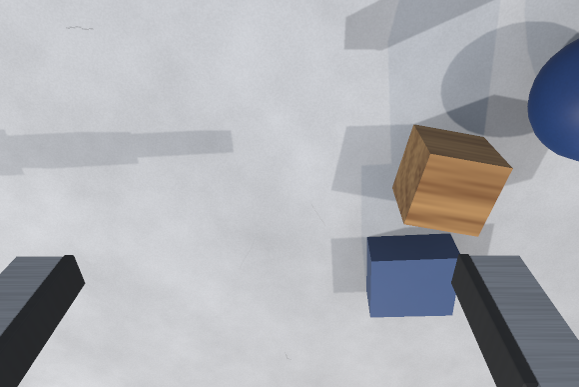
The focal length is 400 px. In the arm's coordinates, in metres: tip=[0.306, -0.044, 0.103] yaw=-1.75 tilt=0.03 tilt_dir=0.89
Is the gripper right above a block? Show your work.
Block: at (448, 180)
Spot straight below the gripper: (288, 134)
Gap right in the image ≈ 0.060 m
Gap up in the image ≈ -0.005 m
Image right, in the arm's axes = (cos(yaw), sin(yaw)) = (cos(-1.75), sin(-1.75)) = (-0.178, -0.984)
Image up, in the arm's axes = (-sin(yaw), cos(yaw)) = (0.984, -0.178)
Move = gap right · image right + gap up · image up = 0.060 · (-0.178, -0.984) + (-0.005) · (0.984, -0.178) = (-0.016, -0.058) m
New position = tip + move = (0.306, -0.044) + (-0.016, -0.058) = (0.290, -0.102) m
Length of the move = √((-0.016)² + (-0.058)²) = 0.060 m
Lined up (within 0.02 m)? 0.060 ≥ 0.02, so no
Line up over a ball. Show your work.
Ball: at (577, 100)
Spot straight below the gripper: (288, 134)
Gap right in the image ≈ 0.092 m
Gap up in the image ≈ 0.025 m
Image right, in the arm's axes = (cos(yaw), sin(yaw)) = (cos(-1.75), sin(-1.75)) = (-0.178, -0.984)
Image up, in the arm's axes = (-sin(yaw), cos(yaw)) = (0.984, -0.178)
Move = gap right · image right + gap up · image up = 0.092 · (-0.178, -0.984) + 0.025 · (0.984, -0.178) = (0.008, -0.095) m
New position = tip + move = (0.306, -0.044) + (0.008, -0.095) = (0.314, -0.139) m
Length of the move = √(0.008² + (-0.095)²) = 0.095 m
Lined up to begin with (within 0.02 m)? 0.095 ≥ 0.02, so no
